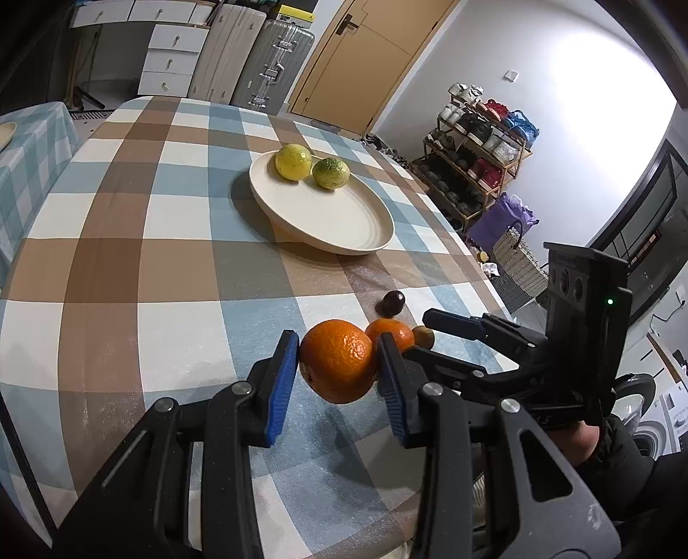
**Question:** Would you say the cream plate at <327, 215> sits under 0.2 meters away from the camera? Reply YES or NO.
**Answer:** NO

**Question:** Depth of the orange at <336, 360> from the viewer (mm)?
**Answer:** 108 millimeters

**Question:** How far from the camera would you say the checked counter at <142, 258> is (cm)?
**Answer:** 17.3 centimeters

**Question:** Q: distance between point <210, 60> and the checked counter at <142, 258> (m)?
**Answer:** 1.644 meters

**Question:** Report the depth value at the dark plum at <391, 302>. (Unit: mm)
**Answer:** 261 millimeters

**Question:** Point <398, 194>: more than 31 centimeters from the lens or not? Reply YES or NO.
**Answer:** YES

